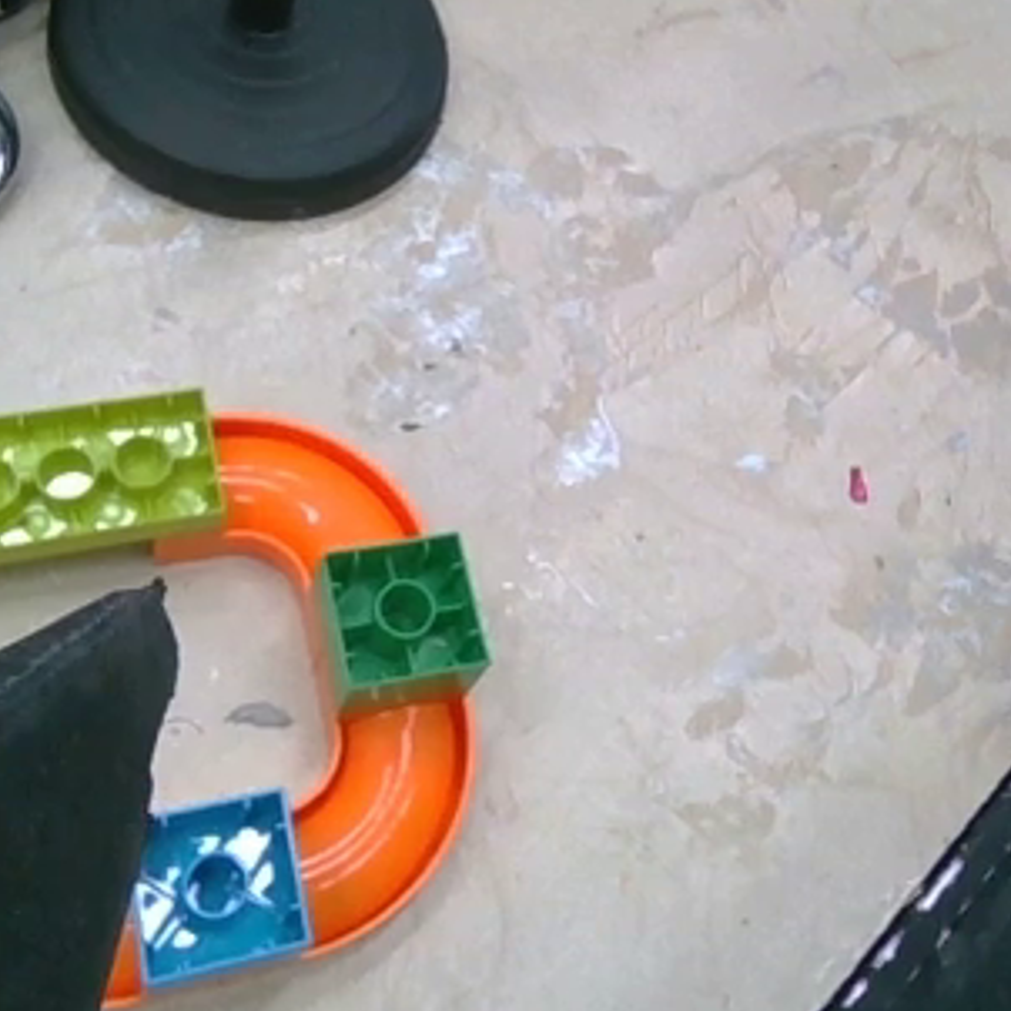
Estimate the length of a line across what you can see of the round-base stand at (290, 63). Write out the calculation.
True span ≈ 10.6 cm
Edges: (51, 16), (442, 94)
Span in pixels = √((442 − 51)² + (94 − 16)²) = 399 px
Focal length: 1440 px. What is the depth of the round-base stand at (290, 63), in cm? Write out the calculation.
Distance = focal length × true span ÷ span in pixels = 1440 × 10.6 ÷ 399 = 38.3 cm
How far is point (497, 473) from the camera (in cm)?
38.0
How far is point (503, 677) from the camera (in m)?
0.355
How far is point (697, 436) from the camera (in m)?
0.405
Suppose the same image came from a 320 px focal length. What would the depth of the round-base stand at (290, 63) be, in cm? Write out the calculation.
Distance = focal length × true span ÷ span in pixels = 320 × 10.6 ÷ 399 = 8.5 cm
